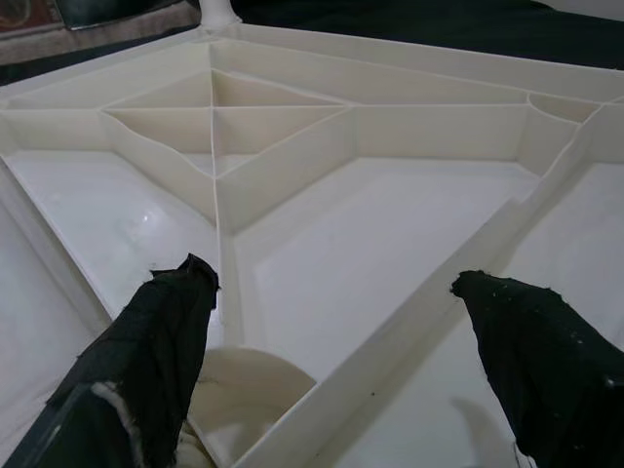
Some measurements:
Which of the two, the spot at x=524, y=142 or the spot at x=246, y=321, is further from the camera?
spot at x=524, y=142
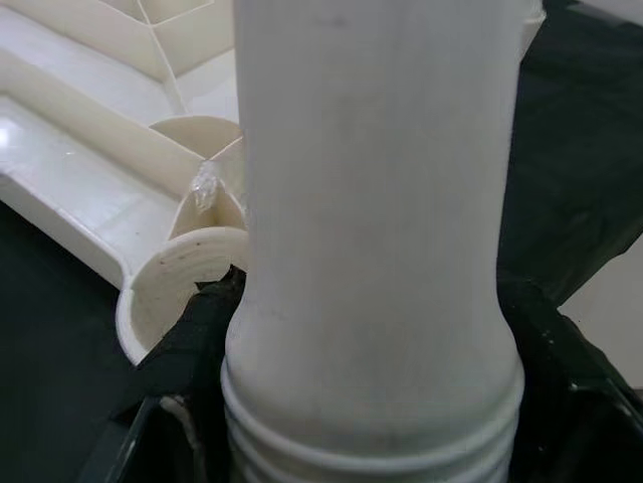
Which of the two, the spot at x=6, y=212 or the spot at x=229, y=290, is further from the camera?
spot at x=6, y=212
